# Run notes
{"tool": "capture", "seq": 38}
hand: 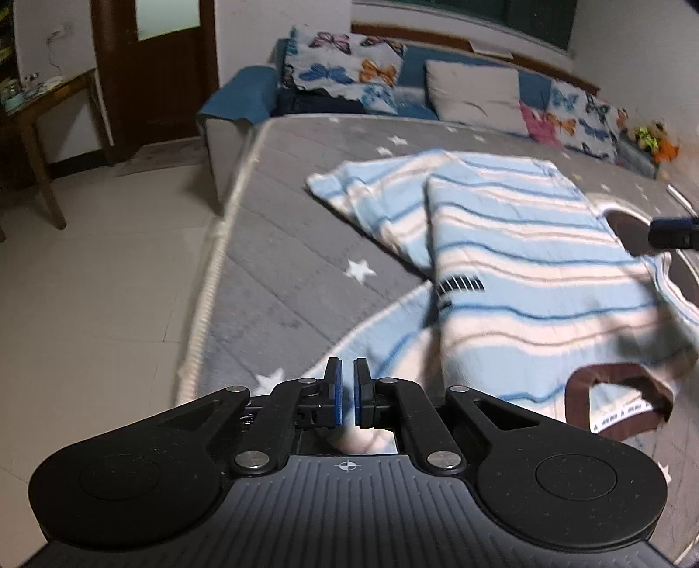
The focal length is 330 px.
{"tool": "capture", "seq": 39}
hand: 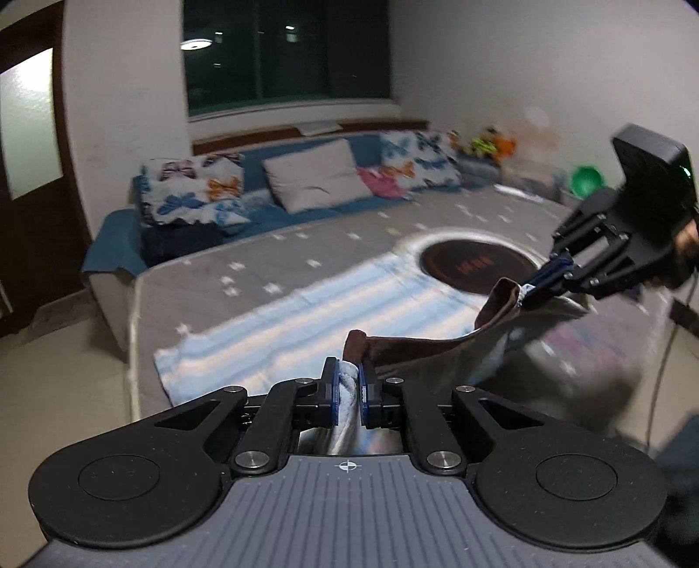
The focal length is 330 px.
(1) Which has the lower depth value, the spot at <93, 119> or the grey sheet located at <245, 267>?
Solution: The grey sheet located at <245, 267>.
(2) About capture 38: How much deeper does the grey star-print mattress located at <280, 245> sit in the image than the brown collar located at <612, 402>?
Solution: 9.5 cm.
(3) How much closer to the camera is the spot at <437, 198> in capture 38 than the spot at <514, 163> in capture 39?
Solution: 171.8 cm.
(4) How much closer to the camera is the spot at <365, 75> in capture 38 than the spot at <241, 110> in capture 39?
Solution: 79.5 cm.
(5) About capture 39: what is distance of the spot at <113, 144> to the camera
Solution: 145.3 cm.
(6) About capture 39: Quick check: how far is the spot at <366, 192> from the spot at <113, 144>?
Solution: 165.5 cm.
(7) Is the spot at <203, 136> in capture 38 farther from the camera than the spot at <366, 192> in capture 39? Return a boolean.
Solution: False
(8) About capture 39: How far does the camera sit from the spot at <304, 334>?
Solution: 39.1 cm.
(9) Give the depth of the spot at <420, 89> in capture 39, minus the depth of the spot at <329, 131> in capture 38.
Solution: 217.6 cm.
